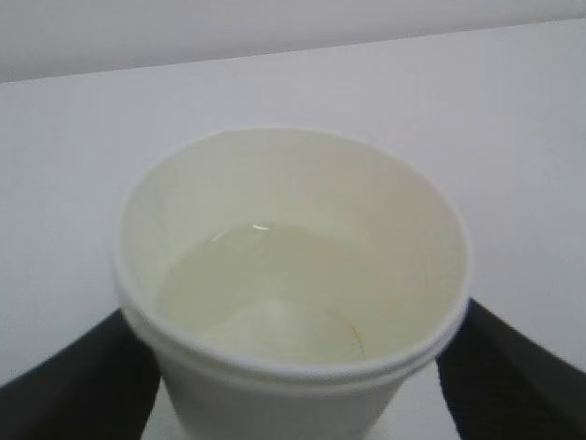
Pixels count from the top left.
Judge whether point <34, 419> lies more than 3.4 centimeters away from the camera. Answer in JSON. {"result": true}
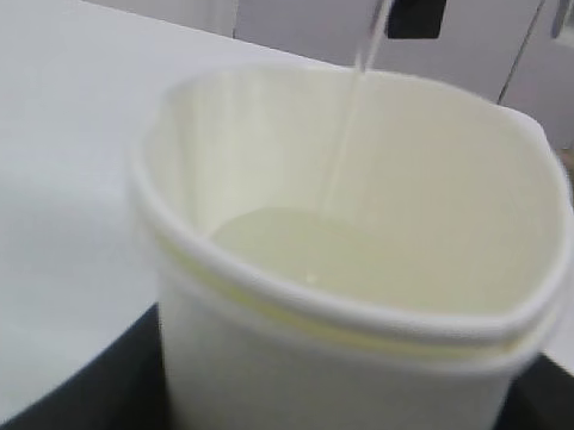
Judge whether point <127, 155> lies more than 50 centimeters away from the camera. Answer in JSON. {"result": false}
